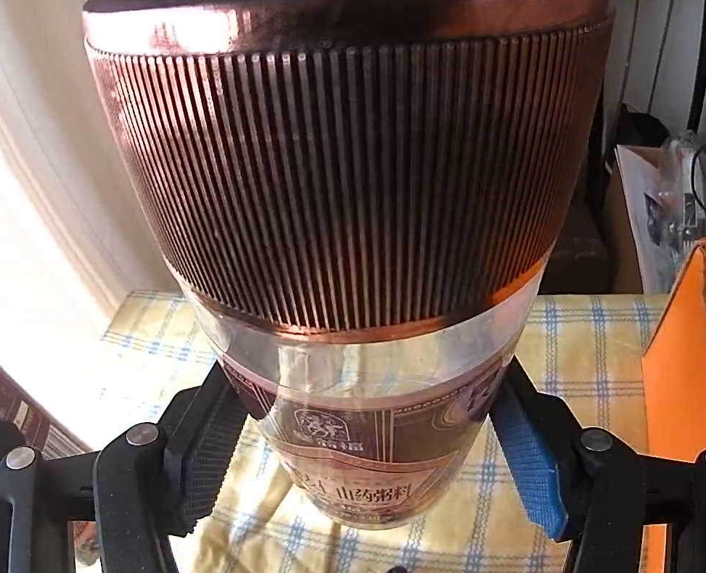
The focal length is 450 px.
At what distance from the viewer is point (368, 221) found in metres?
0.040

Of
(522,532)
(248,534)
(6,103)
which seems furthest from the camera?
(6,103)

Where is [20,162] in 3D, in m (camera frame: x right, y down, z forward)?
(-0.241, -0.080, 0.247)

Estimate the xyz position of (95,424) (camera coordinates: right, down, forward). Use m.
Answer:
(-0.176, 0.100, 0.262)

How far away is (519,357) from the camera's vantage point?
0.767 ft

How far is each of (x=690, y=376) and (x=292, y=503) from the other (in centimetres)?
19.1

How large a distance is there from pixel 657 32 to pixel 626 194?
43.6 cm

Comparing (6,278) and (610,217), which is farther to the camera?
(610,217)

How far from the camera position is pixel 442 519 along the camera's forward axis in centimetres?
18.9

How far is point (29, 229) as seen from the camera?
0.822 ft

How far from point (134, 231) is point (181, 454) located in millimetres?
402

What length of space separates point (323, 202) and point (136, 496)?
0.194ft

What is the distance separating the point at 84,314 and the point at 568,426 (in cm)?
34.5

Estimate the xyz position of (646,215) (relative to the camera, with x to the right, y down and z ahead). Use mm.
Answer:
(340, -73, 434)

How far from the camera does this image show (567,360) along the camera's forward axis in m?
0.224

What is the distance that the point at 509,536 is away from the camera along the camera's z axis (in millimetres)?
175

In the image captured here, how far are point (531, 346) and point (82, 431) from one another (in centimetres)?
29.7

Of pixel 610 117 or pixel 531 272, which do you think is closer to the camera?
pixel 531 272

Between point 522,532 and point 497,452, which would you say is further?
point 497,452

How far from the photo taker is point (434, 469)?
91mm

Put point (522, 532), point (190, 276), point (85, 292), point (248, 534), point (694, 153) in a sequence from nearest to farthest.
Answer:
point (190, 276)
point (522, 532)
point (248, 534)
point (85, 292)
point (694, 153)

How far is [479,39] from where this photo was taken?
0.029m

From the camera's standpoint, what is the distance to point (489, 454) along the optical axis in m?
0.205
